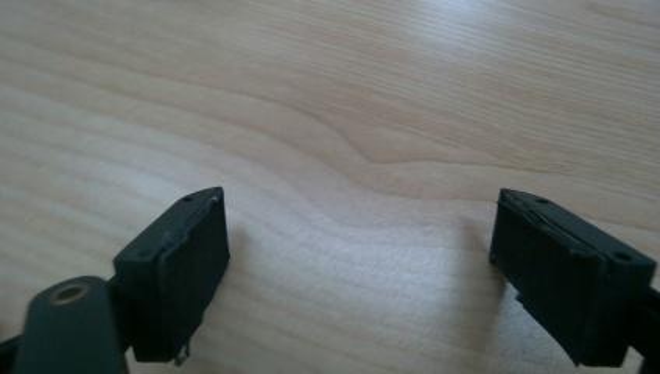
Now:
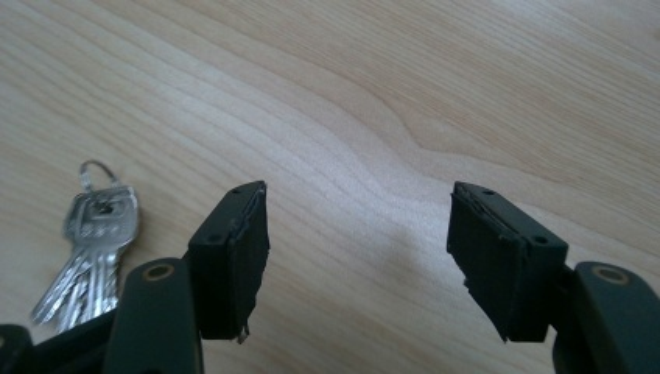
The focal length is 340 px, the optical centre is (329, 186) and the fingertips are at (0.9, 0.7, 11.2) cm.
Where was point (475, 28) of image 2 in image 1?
[403, 27]
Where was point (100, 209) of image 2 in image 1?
out of view
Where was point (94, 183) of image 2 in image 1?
out of view
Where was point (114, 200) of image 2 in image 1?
out of view
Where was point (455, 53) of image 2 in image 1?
[388, 54]
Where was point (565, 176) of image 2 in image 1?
[551, 163]
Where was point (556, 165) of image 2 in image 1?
[536, 153]
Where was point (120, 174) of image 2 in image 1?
out of view
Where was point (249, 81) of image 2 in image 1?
[147, 123]
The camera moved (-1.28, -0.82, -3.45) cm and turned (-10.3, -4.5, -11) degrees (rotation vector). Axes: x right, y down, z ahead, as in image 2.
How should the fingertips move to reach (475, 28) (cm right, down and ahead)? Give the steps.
In image 1: (403, 27)
Lens distortion: small
Without the rotation = (403, 27) rotated by (10.3, 4.5, 11) degrees = (481, -37)
Disparity in y = -37 − 28 = -65 px
Pixels from centre = -37 − 186 = -223 px
Depth = (focal length × move down − pixels from centre × move ahead) ÷ disparity = (340 × (-0.82) − (-223) × (-3.45)) ÷ (-65) = (-278.8 − 769.35) ÷ (-65) = -1048.15 ÷ (-65) = 16.1 cm
Right of the camera = (x − centre x) × depth ÷ focal length = (475 − 329) × 16.1 ÷ 340 = 6.9 cm
Down from the camera = (y − centre y) × depth ÷ focal length = (28 − 186) × 16.1 ÷ 340 = -7.5 cm
Offset = (right, down, depth) − fingertips = (6.9, -7.5, 16.1) − (0.9, 0.7, 11.2) = (6.0, -8.2, 4.9) cm
Would closing now pinch that exact spot? no
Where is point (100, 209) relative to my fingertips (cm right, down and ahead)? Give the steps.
In image 1: out of view, so can't triangulate
Depth by eye ≈ 13.0 cm
Right of the camera = (x − centre x) × depth ÷ focal length = (100 − 329) × 13.0 ÷ 340 = -8.8 cm
Down from the camera = (y − centre y) × depth ÷ focal length = (209 − 186) × 13.0 ÷ 340 = 0.9 cm
Offset = (right, down, depth) − fingertips = (-8.8, 0.9, 13.0) − (0.9, 0.7, 11.2) = (-9.7, 0.2, 1.8) cm
Would closing now pinch that exact spot? no
